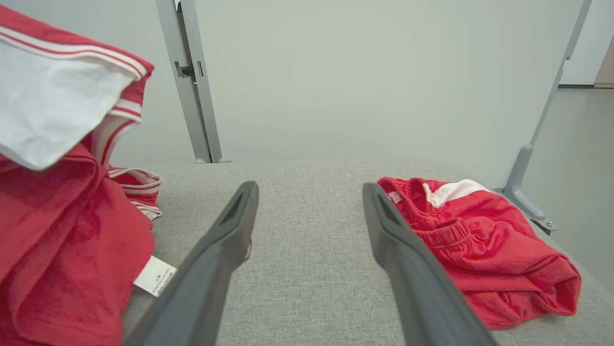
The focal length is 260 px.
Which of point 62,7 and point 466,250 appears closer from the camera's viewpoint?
point 466,250

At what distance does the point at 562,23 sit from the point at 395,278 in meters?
0.958

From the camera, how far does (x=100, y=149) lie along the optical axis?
0.734 feet

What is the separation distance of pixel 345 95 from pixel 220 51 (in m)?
0.335

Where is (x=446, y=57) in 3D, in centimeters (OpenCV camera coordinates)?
(36.2, -29.8, 67.7)

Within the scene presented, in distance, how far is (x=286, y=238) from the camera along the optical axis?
0.284m

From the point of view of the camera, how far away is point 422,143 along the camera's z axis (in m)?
0.792

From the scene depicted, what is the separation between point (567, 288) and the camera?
0.204 m

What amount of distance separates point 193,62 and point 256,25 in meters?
0.181

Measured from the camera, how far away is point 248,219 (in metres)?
0.092

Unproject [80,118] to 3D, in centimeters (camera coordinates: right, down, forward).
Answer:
(-17.9, -4.3, 19.8)

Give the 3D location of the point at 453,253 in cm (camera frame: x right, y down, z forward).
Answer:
(12.3, 6.8, 22.5)

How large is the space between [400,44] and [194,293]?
733mm

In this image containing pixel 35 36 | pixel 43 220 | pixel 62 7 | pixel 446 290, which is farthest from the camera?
pixel 62 7

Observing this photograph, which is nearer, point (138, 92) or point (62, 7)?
point (138, 92)

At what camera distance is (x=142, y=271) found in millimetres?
238

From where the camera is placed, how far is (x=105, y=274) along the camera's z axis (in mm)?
204

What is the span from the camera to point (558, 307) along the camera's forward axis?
205 millimetres

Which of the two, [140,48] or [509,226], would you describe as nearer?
[509,226]

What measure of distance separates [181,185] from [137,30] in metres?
0.463

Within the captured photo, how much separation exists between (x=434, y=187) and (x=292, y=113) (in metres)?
0.481

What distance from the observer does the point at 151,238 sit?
10.28 inches

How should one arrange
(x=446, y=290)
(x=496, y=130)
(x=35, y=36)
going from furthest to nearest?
(x=496, y=130) → (x=35, y=36) → (x=446, y=290)
